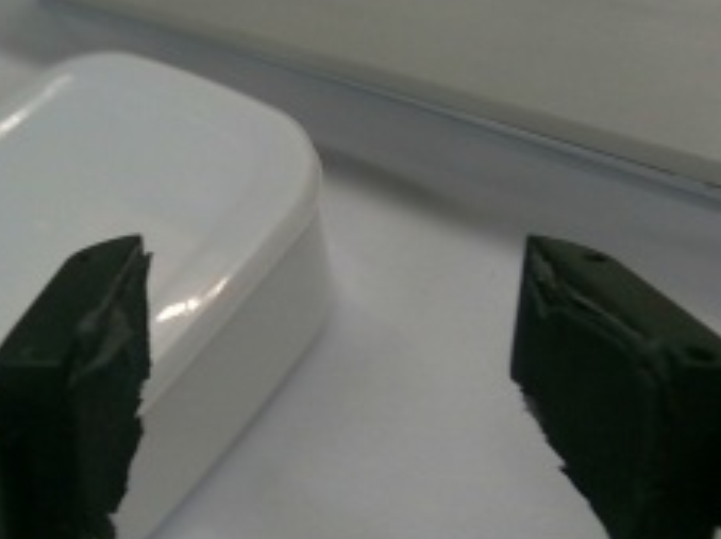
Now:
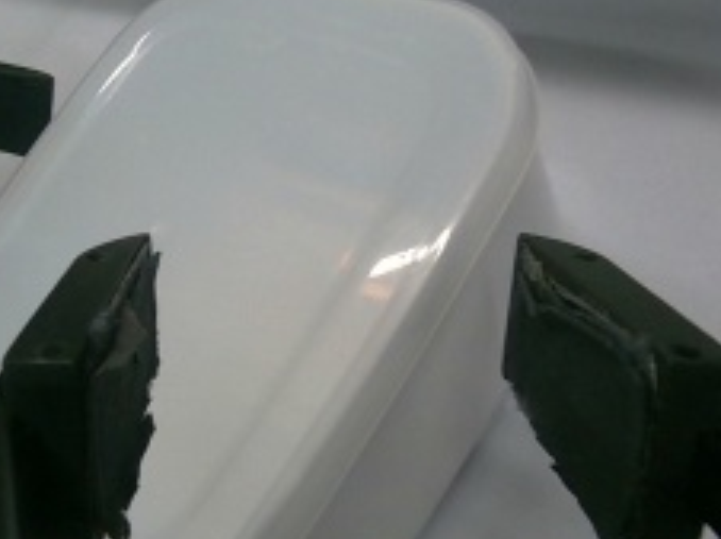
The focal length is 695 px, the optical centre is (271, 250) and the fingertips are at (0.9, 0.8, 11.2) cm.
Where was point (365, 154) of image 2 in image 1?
[195, 207]
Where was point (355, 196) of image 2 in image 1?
[182, 233]
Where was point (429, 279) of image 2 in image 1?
[213, 302]
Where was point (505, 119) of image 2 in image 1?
[295, 195]
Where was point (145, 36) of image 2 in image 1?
[49, 88]
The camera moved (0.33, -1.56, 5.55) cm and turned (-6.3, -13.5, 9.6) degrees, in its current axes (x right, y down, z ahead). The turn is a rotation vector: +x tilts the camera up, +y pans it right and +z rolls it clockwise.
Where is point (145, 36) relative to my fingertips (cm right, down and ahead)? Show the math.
Match in image 1: (49, 88)
Lens distortion: small
With the camera's turn undone = (49, 88) rotated by (6.3, 13.5, -9.6) degrees = (186, 41)
Disparity in x = 186 − 145 = 41 px
Pixels from centre = 186 − 271 = -85 px
Depth = (focal length × move right − pixels from centre × move ahead) / disparity = (695 × 0.33 − (-85) × 5.55) / 41 = (229.35 − (-471.75)) / 41 = 701.1 / 41 = 17.1 cm
Right of the camera = (x − centre x) × depth / focal length = (145 − 271) × 17.1 / 695 = -3.1 cm
Down from the camera = (y − centre y) × depth / focal length = (36 − 250) × 17.1 / 695 = -5.3 cm
Offset = (right, down, depth) − fingertips = (-3.1, -5.3, 17.1) − (0.9, 0.8, 11.2) = (-4.0, -6.1, 5.9) cm
Between the fingers? no
